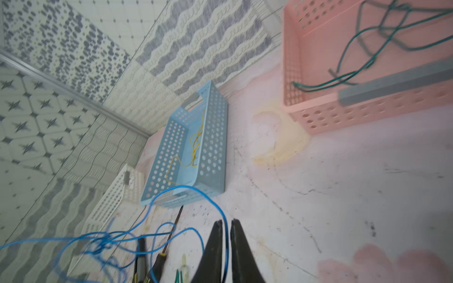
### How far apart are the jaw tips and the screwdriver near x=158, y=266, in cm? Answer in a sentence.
The gap from the gripper tips to the screwdriver near x=158, y=266 is around 34.1 cm.

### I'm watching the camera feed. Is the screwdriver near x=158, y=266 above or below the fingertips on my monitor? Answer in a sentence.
In the image, the screwdriver near x=158, y=266 is below the fingertips.

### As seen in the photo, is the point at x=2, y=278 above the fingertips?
No.

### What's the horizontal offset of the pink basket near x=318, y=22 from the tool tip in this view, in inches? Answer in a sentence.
To line the gripper up with the pink basket near x=318, y=22, it needs to move 8.1 in right.

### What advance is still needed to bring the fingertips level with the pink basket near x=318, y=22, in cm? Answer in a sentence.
Moving straight along its axis, the tool tip reaches the level of the pink basket near x=318, y=22 after 36.2 cm.

